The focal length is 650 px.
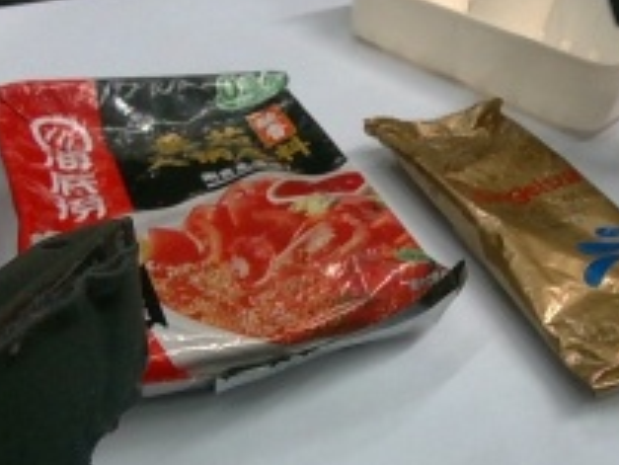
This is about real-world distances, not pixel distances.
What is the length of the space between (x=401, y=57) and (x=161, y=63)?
17.1cm

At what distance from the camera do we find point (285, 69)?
1.450ft

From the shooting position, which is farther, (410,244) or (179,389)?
(410,244)

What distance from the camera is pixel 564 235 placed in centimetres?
26.4

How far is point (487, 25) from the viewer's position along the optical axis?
1.321 feet

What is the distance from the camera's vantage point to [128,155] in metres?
0.303

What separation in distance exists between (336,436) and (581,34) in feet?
1.350

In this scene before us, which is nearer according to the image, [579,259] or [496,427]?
[496,427]

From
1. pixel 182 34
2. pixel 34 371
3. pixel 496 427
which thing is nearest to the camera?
pixel 34 371

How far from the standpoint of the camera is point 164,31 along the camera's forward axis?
1.559ft

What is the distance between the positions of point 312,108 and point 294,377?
21.4cm

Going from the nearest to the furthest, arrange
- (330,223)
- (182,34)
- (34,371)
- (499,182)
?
(34,371)
(330,223)
(499,182)
(182,34)

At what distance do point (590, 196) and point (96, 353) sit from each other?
26.0 cm

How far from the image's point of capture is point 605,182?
358 mm

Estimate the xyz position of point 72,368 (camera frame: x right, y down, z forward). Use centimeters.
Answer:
(-2.6, 1.5, 7.4)

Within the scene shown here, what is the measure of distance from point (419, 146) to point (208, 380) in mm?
176

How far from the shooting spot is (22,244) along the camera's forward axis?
0.228 m

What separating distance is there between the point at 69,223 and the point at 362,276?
0.111 metres

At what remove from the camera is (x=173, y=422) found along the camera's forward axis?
20.8 cm

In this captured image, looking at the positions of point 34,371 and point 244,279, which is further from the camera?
point 244,279

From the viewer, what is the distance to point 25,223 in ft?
0.781

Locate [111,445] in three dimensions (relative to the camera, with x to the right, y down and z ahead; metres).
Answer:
(-0.058, 0.063, 0.200)

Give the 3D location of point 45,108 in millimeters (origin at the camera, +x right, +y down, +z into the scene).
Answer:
(-120, -58, 313)
